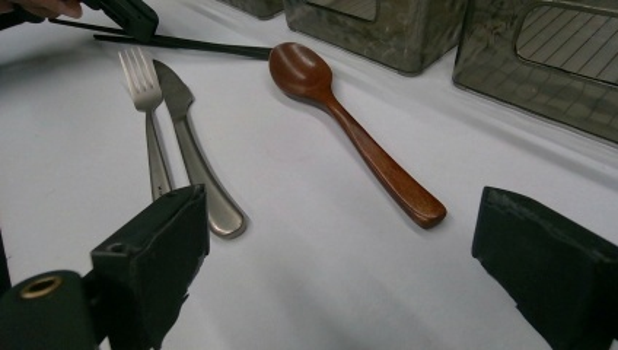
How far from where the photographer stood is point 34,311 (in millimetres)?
51

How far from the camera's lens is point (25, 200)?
0.207m

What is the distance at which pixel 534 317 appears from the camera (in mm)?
73

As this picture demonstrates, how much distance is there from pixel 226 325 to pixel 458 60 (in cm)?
20.4

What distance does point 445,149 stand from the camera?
17.7 centimetres

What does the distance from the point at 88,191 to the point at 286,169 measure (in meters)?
0.130

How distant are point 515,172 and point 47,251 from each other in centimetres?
25.6

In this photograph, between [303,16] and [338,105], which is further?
[303,16]

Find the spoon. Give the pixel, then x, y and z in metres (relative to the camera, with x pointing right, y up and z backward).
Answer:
(349, 124), at (0.024, 0.030, -0.192)

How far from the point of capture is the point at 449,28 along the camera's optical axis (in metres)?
0.225

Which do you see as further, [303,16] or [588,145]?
[303,16]

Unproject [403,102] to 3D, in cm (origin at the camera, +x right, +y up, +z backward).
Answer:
(6.2, 4.7, -20.8)

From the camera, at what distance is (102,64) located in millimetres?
321

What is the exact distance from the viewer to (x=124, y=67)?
0.890 feet

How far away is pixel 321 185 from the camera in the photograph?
0.172m

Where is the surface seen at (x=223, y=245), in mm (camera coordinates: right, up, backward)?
(-43, -36, -159)

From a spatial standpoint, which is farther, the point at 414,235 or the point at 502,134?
the point at 502,134
